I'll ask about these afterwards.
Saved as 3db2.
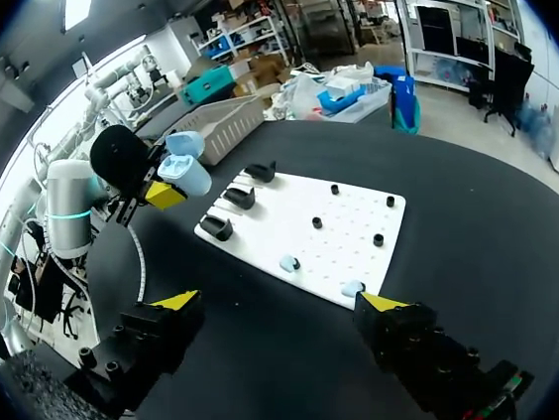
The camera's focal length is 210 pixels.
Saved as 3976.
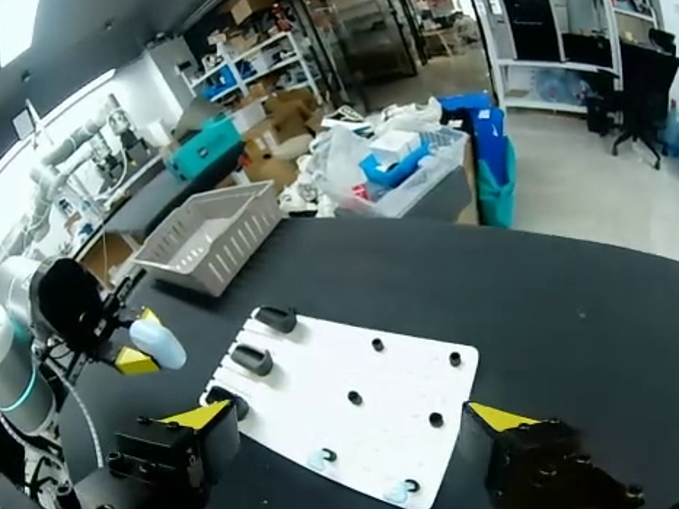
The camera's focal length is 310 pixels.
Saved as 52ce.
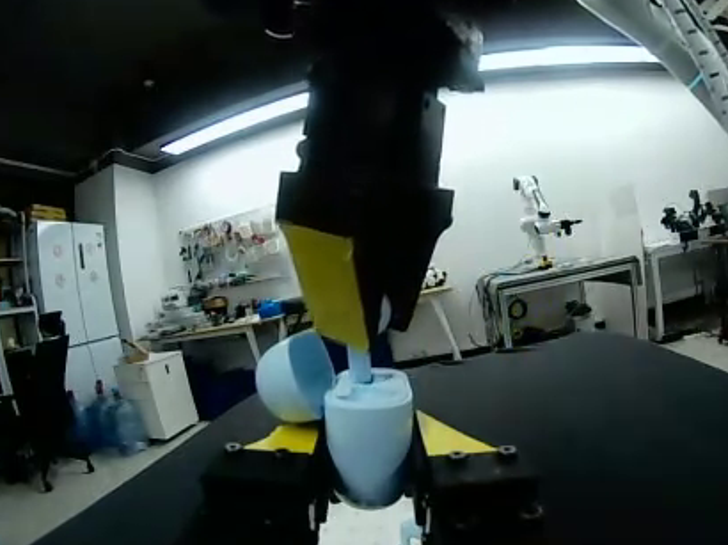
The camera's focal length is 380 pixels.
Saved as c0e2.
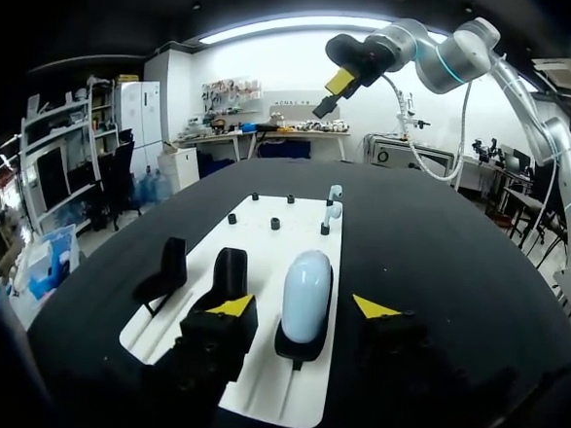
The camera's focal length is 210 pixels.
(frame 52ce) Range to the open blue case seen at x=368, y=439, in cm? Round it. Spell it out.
nine centimetres
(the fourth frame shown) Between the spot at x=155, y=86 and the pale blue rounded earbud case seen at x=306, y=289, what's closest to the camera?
the pale blue rounded earbud case seen at x=306, y=289
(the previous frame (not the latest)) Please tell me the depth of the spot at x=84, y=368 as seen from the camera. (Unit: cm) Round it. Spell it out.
two hundred forty-eight centimetres
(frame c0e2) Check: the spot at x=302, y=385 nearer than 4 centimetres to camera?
no
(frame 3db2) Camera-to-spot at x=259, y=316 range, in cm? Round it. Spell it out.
twenty-two centimetres
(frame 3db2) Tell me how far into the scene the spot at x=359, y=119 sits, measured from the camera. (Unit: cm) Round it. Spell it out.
sixty-four centimetres
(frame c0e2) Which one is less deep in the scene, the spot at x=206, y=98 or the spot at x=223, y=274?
the spot at x=223, y=274
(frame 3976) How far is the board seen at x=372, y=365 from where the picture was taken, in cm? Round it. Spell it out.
twenty-nine centimetres
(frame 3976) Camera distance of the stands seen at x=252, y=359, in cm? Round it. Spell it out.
thirty-two centimetres
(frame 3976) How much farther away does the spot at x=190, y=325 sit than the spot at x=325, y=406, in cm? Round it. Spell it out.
twenty centimetres
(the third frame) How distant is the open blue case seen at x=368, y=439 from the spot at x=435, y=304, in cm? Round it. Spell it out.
two hundred sixty-eight centimetres
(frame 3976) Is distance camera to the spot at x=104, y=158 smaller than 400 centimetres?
yes
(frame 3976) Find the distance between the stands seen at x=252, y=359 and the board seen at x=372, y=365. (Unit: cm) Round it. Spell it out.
thirteen centimetres
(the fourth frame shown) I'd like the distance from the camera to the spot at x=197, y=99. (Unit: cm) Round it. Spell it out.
three hundred fourteen centimetres
